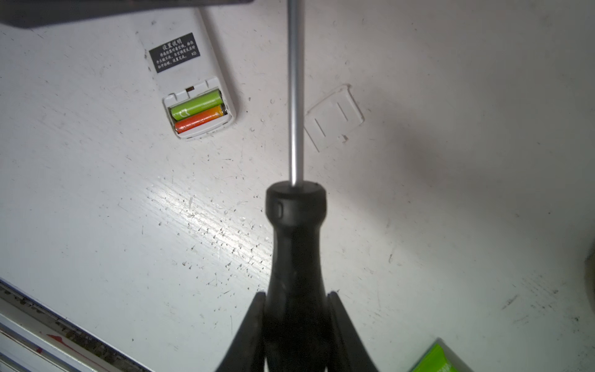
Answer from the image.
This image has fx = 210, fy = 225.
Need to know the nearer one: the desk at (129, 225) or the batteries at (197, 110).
The batteries.
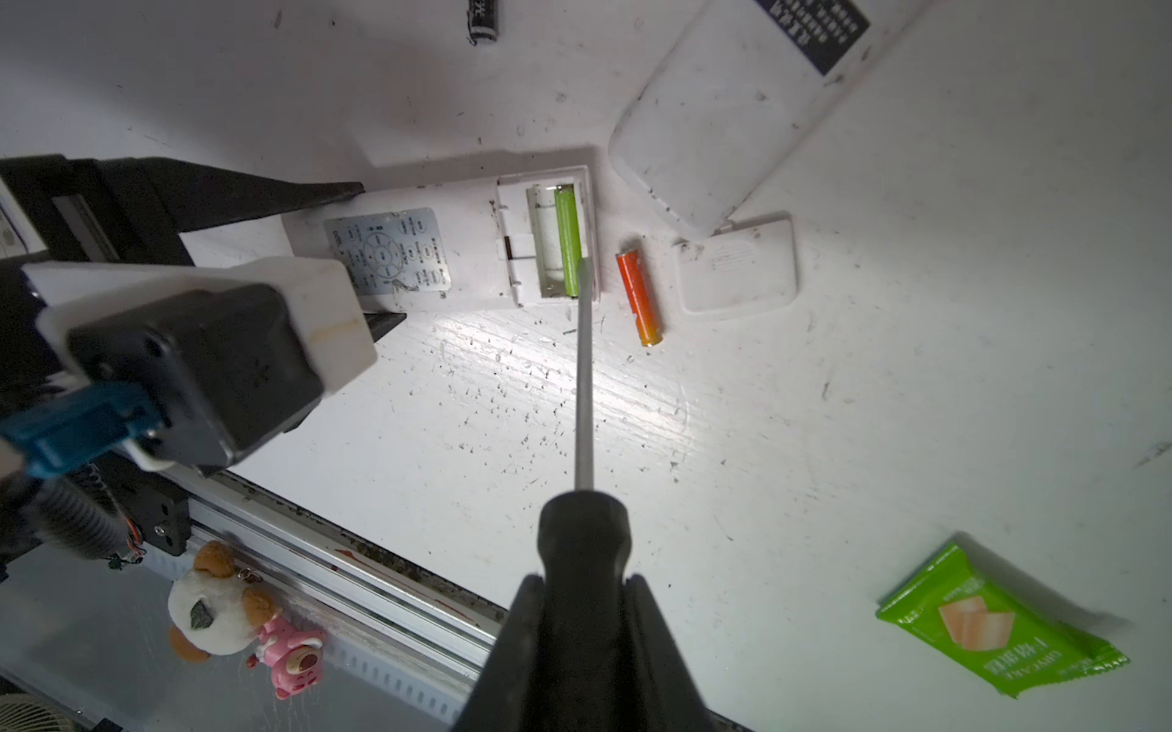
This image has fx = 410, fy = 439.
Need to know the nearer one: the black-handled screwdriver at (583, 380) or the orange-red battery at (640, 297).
The black-handled screwdriver.
